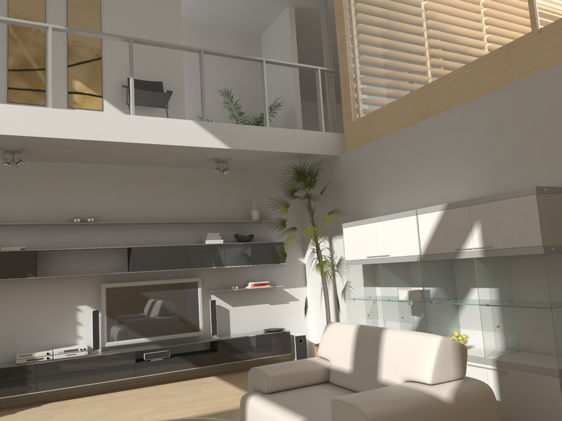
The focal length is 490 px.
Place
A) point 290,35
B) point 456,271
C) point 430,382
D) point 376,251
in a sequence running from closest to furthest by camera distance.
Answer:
point 430,382, point 456,271, point 376,251, point 290,35

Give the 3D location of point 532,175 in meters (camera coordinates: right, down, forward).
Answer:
(2.01, -0.28, 3.88)

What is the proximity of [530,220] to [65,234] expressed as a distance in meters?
4.87

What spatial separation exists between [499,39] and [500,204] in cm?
160

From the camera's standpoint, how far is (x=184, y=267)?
6.00 metres

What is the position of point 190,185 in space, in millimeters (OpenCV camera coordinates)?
(-1205, -340, 6493)

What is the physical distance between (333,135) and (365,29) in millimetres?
1335

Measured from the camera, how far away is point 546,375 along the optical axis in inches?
132

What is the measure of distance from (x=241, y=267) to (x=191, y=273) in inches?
28.1

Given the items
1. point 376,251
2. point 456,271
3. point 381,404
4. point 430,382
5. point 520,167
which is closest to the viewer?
point 381,404

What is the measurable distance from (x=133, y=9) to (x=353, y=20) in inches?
114

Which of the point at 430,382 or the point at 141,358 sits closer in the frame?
the point at 430,382

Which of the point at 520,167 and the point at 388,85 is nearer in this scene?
the point at 520,167

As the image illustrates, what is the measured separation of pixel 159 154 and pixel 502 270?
3.83 meters

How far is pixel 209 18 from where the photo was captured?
7930 mm

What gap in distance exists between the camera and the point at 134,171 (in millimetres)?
6181

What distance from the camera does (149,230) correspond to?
6.17 meters

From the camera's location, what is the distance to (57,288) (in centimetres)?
560

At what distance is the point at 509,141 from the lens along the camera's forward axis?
13.4ft

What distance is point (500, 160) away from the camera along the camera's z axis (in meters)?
4.15

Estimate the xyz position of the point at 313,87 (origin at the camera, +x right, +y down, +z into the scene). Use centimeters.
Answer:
(75, -284, 1124)

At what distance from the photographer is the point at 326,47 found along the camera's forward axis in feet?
22.0

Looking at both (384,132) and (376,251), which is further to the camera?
(384,132)
